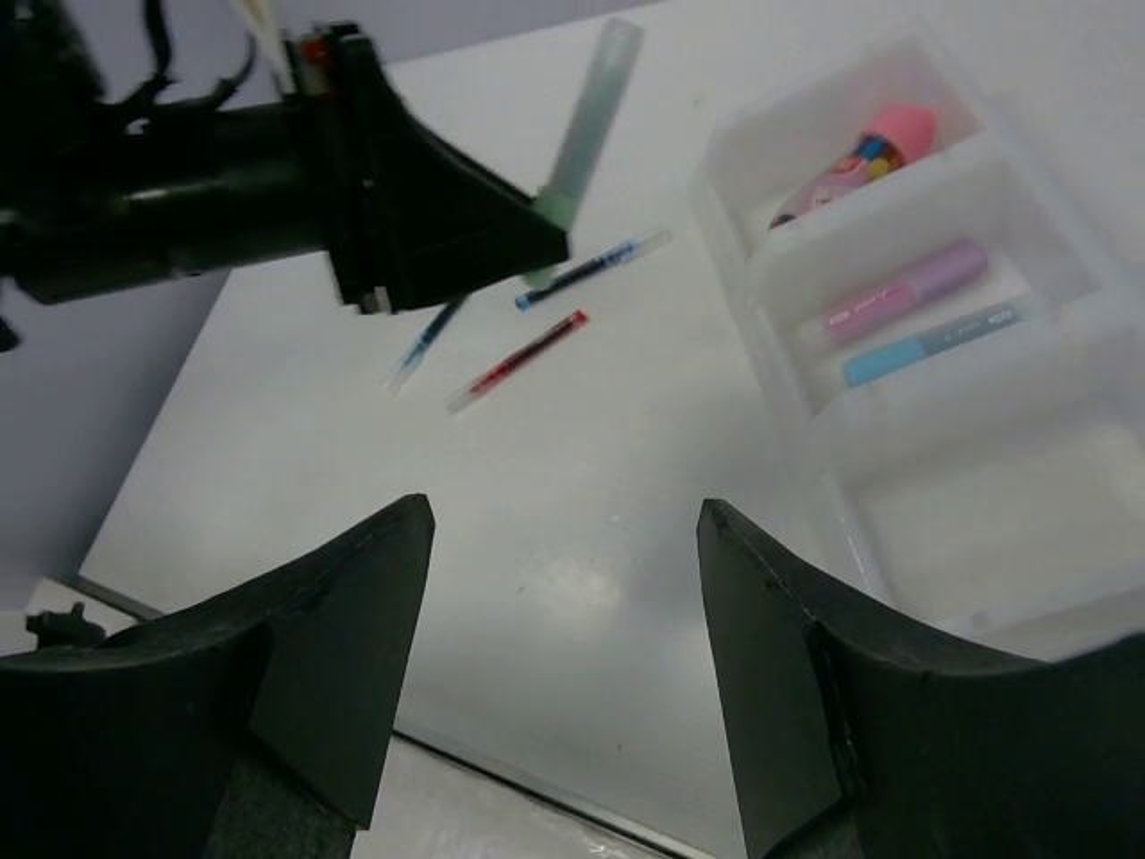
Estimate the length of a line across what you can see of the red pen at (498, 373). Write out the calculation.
Physical size ≈ 14.0 cm
Edge pixels: (448, 409), (584, 313)
Size in the image = √((584 - 448)² + (409 - 313)²) = 166 px
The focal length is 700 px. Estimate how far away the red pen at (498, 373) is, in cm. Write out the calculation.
Distance from the camera = focal length × physical size / size in the image = 700 × 14.0 / 166 = 59.0 cm
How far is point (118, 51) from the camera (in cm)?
79.3
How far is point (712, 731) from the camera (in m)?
0.400
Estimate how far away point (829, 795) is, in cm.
6.8
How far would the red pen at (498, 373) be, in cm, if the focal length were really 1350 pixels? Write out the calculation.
Distance from the camera = focal length × physical size / size in the image = 1350 × 14.0 / 166 = 113.9 cm
